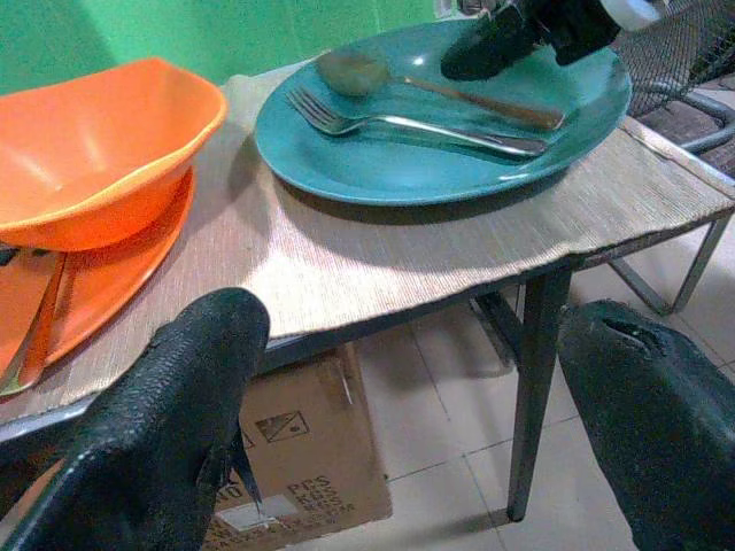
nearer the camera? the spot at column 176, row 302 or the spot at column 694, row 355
The spot at column 694, row 355.
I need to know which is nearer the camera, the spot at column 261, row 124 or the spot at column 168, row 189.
The spot at column 168, row 189.
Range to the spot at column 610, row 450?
About 0.081 m.
